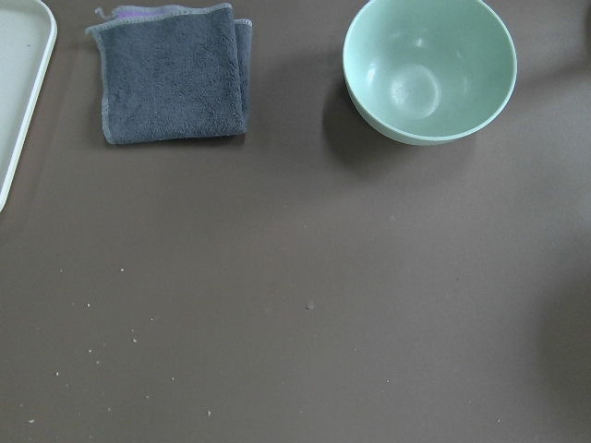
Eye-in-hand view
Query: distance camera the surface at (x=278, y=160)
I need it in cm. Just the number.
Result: 37.4
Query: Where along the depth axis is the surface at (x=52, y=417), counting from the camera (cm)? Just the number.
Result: 33.7
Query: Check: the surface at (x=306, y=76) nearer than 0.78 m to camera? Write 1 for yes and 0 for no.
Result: 1
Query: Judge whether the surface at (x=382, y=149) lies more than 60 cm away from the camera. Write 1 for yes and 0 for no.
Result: 0
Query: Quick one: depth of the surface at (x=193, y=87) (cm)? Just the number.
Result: 37.6
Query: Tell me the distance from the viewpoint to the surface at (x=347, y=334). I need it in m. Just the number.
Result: 0.348
